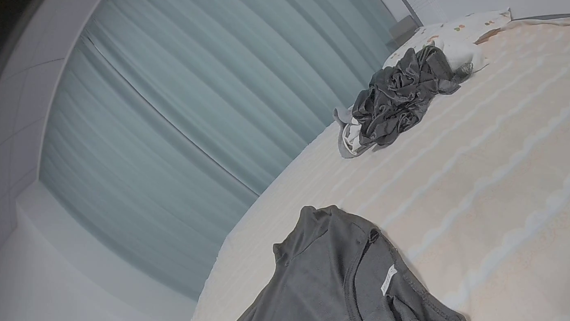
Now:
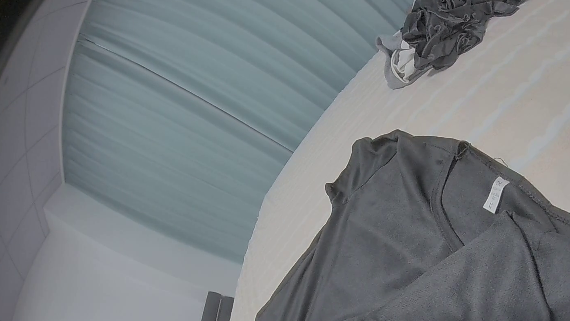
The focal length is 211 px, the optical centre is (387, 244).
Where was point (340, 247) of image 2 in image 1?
[277, 308]
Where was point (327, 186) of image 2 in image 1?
[275, 246]
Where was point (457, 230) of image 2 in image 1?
[359, 307]
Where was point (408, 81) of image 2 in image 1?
[356, 153]
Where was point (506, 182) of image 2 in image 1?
[395, 271]
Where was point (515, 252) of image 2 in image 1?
out of view
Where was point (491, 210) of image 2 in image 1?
[383, 293]
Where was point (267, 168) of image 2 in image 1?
[232, 208]
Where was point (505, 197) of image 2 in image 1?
[392, 284]
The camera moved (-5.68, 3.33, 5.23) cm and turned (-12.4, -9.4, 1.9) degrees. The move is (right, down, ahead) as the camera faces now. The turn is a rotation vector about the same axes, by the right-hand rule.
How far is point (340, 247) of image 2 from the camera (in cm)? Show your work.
In image 1: (277, 308)
Lens distortion: too large to triangulate
Depth: about 31.8 cm
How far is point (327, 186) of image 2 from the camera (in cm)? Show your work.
In image 1: (275, 246)
Lens distortion: too large to triangulate
Depth: about 41.7 cm
